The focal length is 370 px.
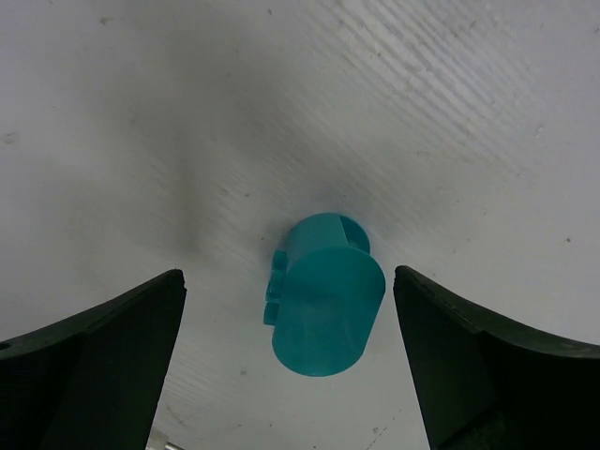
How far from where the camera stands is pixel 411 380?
0.200m

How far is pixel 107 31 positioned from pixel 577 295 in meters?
0.233

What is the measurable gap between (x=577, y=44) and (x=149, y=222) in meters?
0.178

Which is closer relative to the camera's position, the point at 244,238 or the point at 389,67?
the point at 389,67

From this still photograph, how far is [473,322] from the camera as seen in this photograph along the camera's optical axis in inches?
3.39

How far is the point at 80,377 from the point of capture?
7.9 cm

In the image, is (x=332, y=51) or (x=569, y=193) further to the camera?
(x=569, y=193)

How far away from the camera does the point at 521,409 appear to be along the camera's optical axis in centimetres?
6.3

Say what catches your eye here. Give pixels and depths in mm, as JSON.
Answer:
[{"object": "teal cylinder", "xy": [322, 301], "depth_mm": 139}]

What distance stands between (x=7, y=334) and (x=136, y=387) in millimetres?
121

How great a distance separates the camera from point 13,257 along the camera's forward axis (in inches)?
6.34

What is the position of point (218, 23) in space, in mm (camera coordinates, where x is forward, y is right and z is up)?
(126, -29, 70)

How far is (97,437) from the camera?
0.280 feet

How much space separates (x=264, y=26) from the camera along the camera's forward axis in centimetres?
12.7

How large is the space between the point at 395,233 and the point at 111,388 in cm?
12.0

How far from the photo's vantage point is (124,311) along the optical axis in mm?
99

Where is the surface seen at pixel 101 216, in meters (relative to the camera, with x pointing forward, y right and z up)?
(0.155, -0.084, 0.005)
